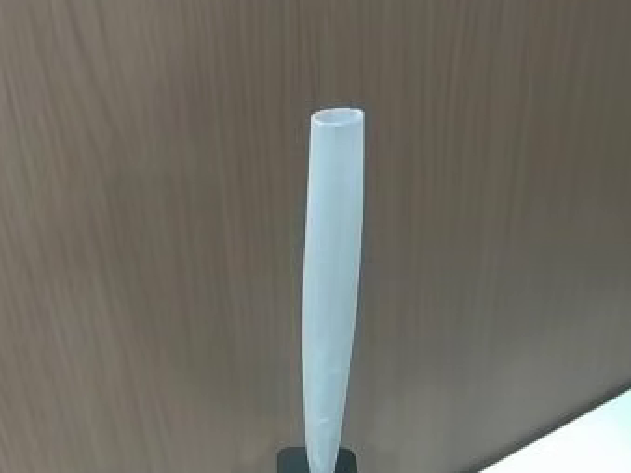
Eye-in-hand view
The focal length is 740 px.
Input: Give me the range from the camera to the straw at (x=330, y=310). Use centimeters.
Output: 14.4 centimeters
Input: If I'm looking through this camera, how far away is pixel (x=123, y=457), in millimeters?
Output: 353 millimeters
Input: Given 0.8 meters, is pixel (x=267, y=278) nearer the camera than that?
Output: yes
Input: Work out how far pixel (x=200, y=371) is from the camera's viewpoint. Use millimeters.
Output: 362 millimeters
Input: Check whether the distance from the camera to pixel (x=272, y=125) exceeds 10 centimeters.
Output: yes
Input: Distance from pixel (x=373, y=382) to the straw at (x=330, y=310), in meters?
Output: 0.307 meters
